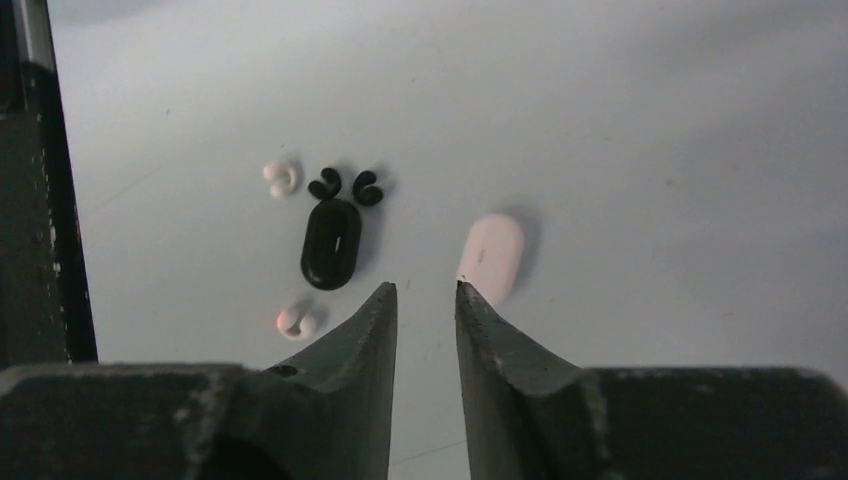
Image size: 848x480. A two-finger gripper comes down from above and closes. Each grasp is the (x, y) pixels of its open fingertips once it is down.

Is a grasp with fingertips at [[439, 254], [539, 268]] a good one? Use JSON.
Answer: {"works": true}

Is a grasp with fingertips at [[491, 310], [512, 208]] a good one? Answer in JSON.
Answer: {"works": true}

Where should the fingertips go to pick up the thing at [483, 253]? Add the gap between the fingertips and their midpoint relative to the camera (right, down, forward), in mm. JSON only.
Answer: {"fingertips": [[449, 246], [531, 266]], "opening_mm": 62, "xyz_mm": [46, 11, 317]}

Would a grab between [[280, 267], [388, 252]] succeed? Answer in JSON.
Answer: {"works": true}

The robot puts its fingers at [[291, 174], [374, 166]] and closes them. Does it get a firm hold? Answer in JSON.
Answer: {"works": false, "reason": "off_balance"}

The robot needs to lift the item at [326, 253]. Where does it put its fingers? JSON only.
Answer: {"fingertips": [[297, 227], [376, 228]]}

